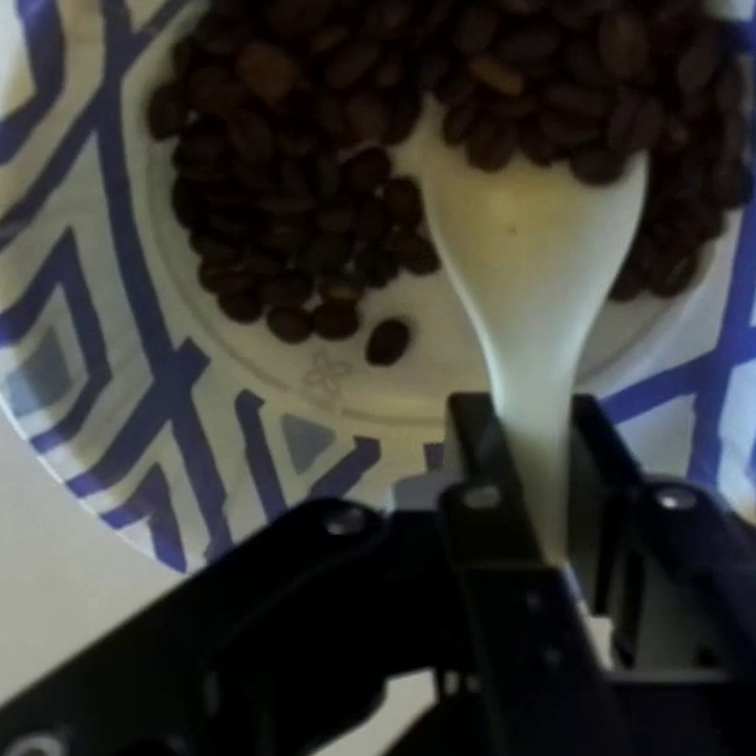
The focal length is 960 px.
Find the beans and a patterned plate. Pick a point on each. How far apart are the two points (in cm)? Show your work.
Beans: at (311, 118), depth ≈ 16.3 cm
Patterned plate: at (38, 211), depth ≈ 14.6 cm
Gap across the image ≈ 4.5 cm
Depth gap = 16.3 - 14.6 = 1.7 cm
Distance = √(gap across the image² + depth gap²) = √(4.5² + 1.7²) = 4.8 cm
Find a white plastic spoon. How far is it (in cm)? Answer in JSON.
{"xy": [543, 242], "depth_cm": 16.3}
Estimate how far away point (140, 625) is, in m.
0.10
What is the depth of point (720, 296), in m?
0.18
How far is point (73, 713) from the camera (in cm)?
8.8
